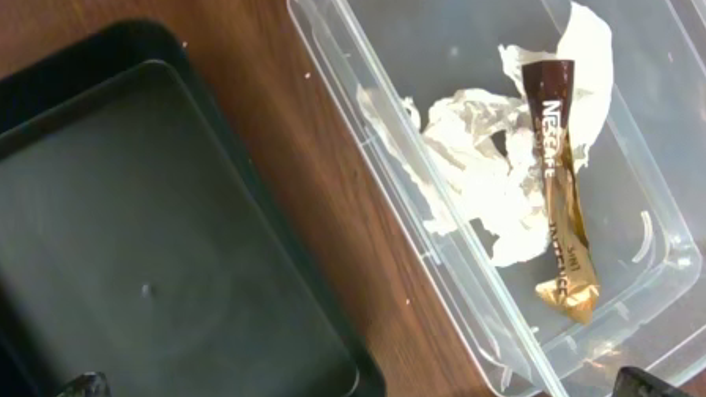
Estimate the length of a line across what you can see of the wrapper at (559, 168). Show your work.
Real size ≈ 17.1 cm
Edges: (552, 58), (569, 318)
Apparent size = √((569 - 552)² + (318 - 58)²) = 261 px
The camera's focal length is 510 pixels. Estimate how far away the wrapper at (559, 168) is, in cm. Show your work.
Distance = focal length · real size / apparent size = 510 · 17.1 / 261 = 33.4 cm
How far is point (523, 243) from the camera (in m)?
0.337
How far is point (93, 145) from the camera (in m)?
0.314
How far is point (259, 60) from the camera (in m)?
0.337
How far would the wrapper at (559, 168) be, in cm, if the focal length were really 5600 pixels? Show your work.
Distance = focal length · real size / apparent size = 5600 · 17.1 / 261 = 366.9 cm
